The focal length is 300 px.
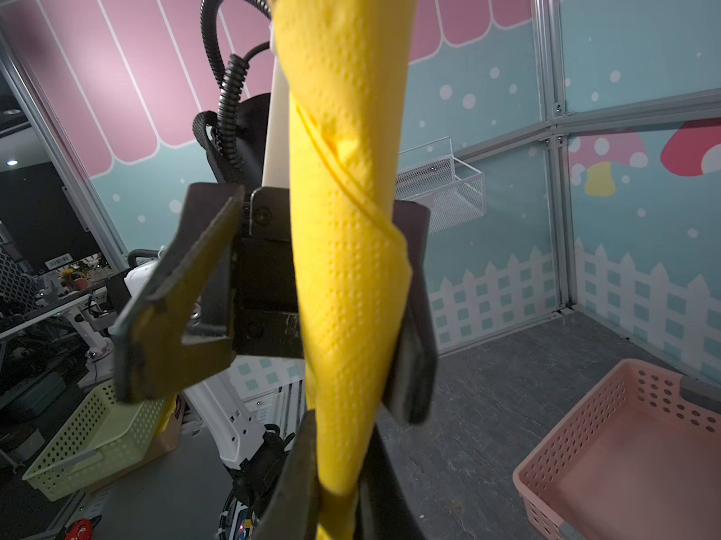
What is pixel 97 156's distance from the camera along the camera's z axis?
1.960 feet

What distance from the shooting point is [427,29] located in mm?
615

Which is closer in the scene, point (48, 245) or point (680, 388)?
point (680, 388)

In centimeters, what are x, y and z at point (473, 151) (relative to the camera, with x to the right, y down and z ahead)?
(24.8, -24.8, 68.2)

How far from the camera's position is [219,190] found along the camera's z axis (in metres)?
0.114

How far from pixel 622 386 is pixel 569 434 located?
0.140 m

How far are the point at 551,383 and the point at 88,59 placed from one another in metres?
1.084

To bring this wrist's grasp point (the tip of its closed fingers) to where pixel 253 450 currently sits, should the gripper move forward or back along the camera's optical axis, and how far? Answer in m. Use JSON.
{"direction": "forward", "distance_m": 0.356}

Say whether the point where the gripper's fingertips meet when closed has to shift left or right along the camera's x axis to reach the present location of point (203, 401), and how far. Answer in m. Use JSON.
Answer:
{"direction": "left", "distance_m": 0.214}

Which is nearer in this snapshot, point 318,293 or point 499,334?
point 318,293

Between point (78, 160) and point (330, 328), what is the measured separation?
0.829m

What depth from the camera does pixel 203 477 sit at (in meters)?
0.637

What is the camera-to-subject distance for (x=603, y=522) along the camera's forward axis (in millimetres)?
422

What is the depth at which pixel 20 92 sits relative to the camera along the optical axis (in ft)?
1.727

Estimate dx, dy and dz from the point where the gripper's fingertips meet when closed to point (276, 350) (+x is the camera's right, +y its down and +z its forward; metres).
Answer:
(-0.030, -0.013, 0.038)

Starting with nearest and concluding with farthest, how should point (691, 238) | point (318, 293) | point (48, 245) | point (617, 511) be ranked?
point (318, 293) → point (617, 511) → point (691, 238) → point (48, 245)

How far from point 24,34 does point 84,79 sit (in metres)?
0.117

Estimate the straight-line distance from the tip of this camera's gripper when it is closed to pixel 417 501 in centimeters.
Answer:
50.9

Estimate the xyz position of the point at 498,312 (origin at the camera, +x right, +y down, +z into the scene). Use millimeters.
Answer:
(370, 105, 851)

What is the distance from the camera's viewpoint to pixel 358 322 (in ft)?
0.205

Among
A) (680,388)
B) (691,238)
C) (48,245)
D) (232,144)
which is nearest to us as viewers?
(232,144)

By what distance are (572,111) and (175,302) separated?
2.689ft

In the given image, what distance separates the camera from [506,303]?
0.844 metres

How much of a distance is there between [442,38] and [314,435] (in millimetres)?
757

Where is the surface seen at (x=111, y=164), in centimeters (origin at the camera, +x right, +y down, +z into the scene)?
(-53.6, -21.4, 60.6)

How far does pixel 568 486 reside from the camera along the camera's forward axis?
0.465m

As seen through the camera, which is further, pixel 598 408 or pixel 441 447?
pixel 441 447
